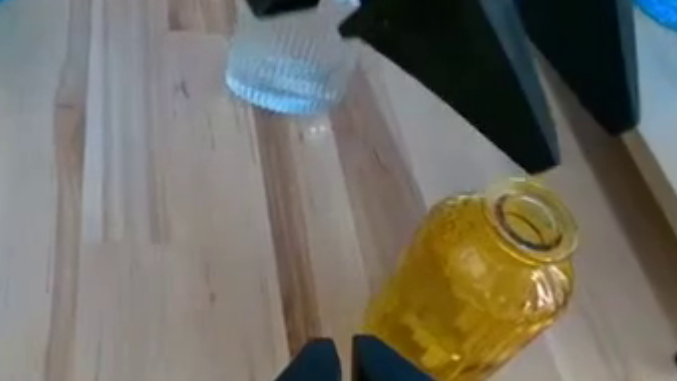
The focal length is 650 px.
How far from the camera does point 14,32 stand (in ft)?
1.13

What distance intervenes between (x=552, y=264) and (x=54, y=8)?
303 millimetres

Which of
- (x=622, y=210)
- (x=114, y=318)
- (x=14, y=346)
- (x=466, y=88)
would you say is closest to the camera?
(x=466, y=88)

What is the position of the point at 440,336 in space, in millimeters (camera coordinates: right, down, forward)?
(38, 55, 244)

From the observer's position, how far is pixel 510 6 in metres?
0.20

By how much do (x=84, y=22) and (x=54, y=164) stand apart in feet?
0.36

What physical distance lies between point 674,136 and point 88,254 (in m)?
0.32

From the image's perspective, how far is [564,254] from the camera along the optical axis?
0.22 metres

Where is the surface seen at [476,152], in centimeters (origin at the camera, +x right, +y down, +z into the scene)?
(8.0, -2.2, 39.6)

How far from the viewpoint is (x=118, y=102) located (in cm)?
33.6

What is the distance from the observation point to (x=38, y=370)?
0.23 m

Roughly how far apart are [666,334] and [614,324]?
0.100 ft

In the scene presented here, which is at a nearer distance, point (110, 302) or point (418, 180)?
point (110, 302)

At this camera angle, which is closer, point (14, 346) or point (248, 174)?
point (14, 346)

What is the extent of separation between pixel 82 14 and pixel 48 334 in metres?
0.20

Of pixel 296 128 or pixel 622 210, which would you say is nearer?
pixel 296 128

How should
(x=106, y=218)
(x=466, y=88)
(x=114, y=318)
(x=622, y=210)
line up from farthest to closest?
(x=622, y=210) → (x=106, y=218) → (x=114, y=318) → (x=466, y=88)

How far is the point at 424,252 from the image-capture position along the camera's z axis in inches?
9.45

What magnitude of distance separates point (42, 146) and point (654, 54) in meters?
0.37

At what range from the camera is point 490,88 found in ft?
0.68

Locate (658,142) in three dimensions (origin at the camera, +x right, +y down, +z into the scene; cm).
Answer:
(17.5, -2.5, 37.5)

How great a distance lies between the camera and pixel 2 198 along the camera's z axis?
277 millimetres

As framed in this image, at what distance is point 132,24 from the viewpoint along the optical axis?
37.8cm
